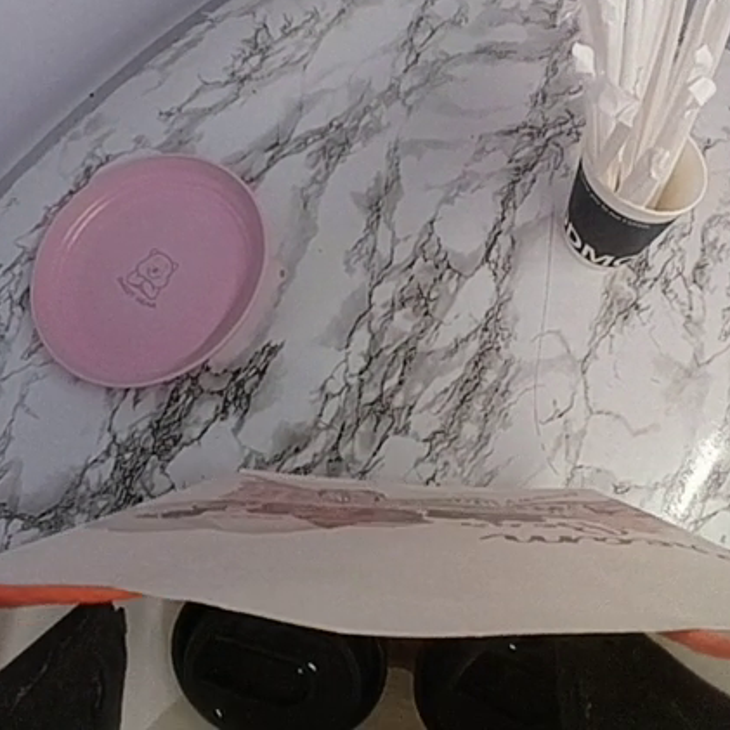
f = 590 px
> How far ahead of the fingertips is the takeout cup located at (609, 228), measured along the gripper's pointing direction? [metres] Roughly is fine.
Roughly 0.29 m
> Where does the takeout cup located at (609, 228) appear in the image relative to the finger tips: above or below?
Above
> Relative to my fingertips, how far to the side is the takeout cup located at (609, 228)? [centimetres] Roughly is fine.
18 cm right
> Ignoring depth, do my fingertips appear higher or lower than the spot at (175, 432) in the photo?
Lower
